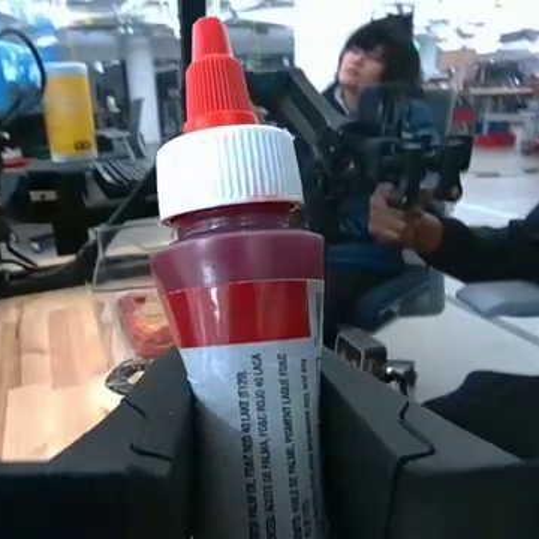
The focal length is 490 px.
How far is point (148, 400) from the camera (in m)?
0.07
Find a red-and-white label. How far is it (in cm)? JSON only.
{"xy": [246, 324], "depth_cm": 7.7}
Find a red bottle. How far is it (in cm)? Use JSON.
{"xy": [240, 271], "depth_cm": 7.7}
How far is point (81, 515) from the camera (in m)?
0.04
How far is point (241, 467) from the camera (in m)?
0.08
